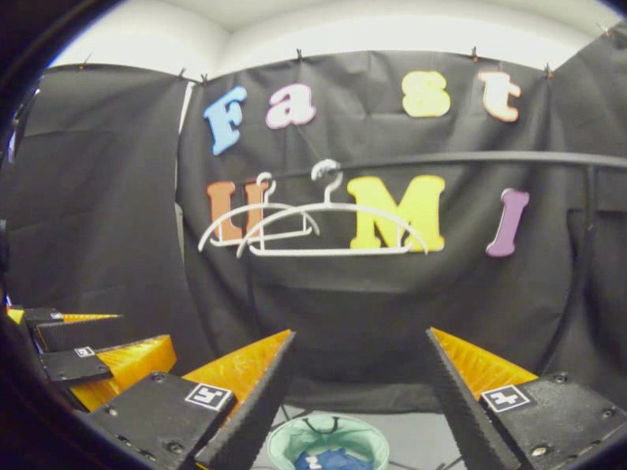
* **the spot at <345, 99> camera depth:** 0.908 m
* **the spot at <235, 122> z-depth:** 1.023 m
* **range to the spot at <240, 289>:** 1.113 m
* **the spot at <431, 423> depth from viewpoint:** 0.742 m
